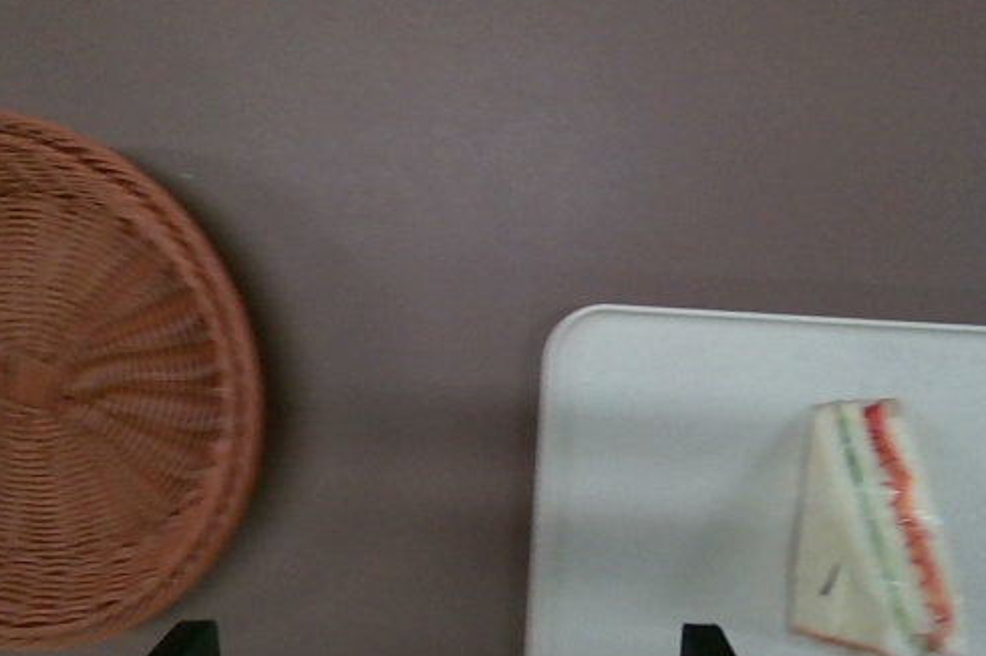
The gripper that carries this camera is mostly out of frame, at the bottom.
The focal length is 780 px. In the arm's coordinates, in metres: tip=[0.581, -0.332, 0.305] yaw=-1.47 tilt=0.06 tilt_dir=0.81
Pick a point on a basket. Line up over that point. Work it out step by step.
Basket: at (37, 373)
Where the gripper would land: (511, 410)
Offset right in the picture ~ -0.277 m
Offset up in the picture ~ 0.026 m
Picture right, in the arm's axes = (cos(yaw), sin(yaw)) = (cos(-1.47), sin(-1.47)) = (0.101, -0.995)
Picture up, in the arm's axes = (-sin(yaw), cos(yaw)) = (0.995, 0.101)
Move = offset right * picture right + offset up * picture up = -0.277 * (0.101, -0.995) + 0.026 * (0.995, 0.101) = (-0.002, 0.278) m
New position = tip + move = (0.581, -0.332) + (-0.002, 0.278) = (0.579, -0.054) m
Length of the move = sqrt((-0.002)**2 + 0.278**2) = 0.278 m
Lined up before the move (within 0.02 m)? 0.278 >= 0.02, so no
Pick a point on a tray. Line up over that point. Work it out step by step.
Tray: at (671, 494)
Where the gripper would land: (511, 410)
Offset right in the picture ~ 0.094 m
Offset up in the picture ~ -0.051 m
Picture right, in the arm's axes = (cos(yaw), sin(yaw)) = (cos(-1.47), sin(-1.47)) = (0.101, -0.995)
Picture up, in the arm's axes = (-sin(yaw), cos(yaw)) = (0.995, 0.101)
Move = offset right * picture right + offset up * picture up = 0.094 * (0.101, -0.995) + (-0.051) * (0.995, 0.101) = (-0.041, -0.099) m
New position = tip + move = (0.581, -0.332) + (-0.041, -0.099) = (0.540, -0.431) m
Length of the move = sqrt((-0.041)**2 + (-0.099)**2) = 0.107 m
Lined up before the move (within 0.02 m)? 0.107 >= 0.02, so no
